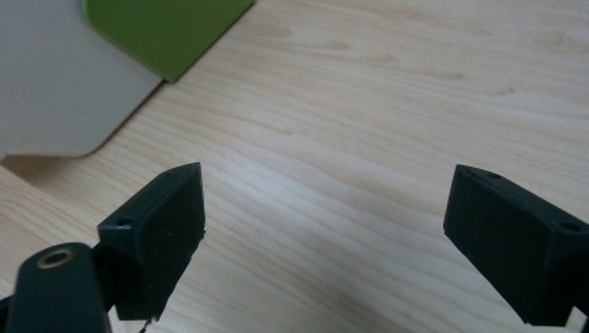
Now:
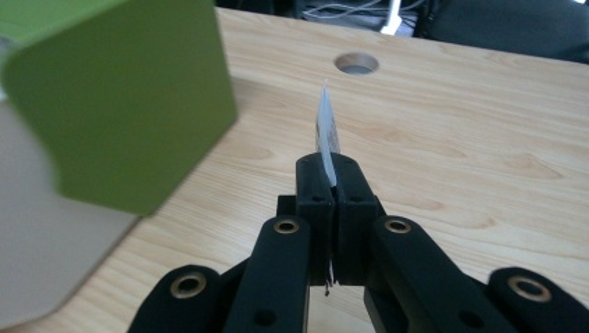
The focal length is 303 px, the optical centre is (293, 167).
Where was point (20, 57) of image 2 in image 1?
out of view
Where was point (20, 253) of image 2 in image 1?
[60, 80]
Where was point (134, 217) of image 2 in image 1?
[158, 81]
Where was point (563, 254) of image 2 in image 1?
[581, 116]
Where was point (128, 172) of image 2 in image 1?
[152, 24]
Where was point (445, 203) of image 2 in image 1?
[465, 74]
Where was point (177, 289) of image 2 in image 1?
on the gripper
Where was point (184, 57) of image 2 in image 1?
out of view
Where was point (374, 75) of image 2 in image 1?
out of view
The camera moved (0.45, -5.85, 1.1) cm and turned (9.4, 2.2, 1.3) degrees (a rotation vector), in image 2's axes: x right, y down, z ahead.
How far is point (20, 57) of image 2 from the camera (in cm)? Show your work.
Match in image 1: out of view, so can't triangulate
Depth by eye ≈ 11.7 cm
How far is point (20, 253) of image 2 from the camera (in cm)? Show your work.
Match in image 1: (60, 80)
Lens distortion: small
Corrected for the turn = (60, 80) rotated by (-9.4, -2.2, -1.3) degrees = (47, 135)
Parallax in y = 135 - 253 = -118 px
Pixels from centre = 135 - 167 = -32 px
Depth = (focal length × move down - pixels from centre × move ahead) / parallax = (303 × (-5.85) - (-32) × 1.1) / (-118) = (-1772.55 - (-35.2)) / (-118) = -1737.35 / (-118) = 14.7 cm
